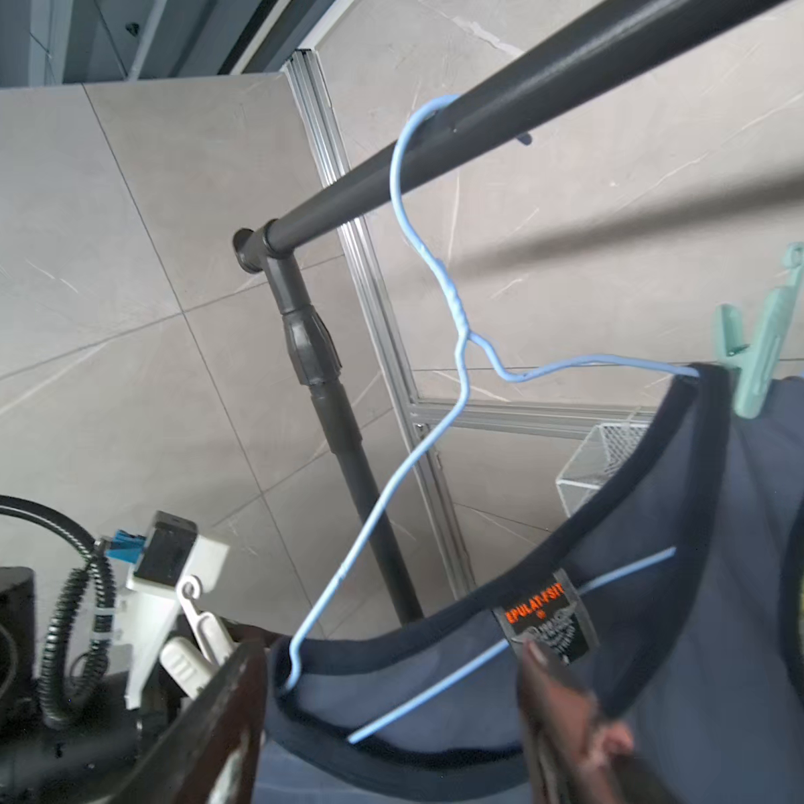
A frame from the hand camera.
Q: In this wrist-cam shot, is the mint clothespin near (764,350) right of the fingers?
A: Yep
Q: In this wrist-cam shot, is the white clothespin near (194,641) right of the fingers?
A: Nope
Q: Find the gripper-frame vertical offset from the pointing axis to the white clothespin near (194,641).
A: Down 129 millimeters
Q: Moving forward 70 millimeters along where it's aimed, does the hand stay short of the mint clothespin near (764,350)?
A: Yep
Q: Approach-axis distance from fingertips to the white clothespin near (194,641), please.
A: 101 millimeters
